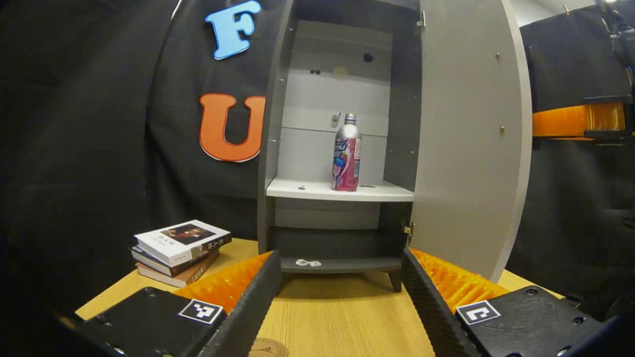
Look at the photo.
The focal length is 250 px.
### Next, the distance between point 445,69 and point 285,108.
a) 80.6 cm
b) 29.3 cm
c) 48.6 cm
c) 48.6 cm

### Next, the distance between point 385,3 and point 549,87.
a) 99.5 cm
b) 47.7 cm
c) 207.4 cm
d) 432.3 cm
a) 99.5 cm

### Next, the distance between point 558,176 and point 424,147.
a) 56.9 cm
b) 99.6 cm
b) 99.6 cm

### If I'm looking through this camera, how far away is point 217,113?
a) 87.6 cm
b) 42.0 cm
a) 87.6 cm

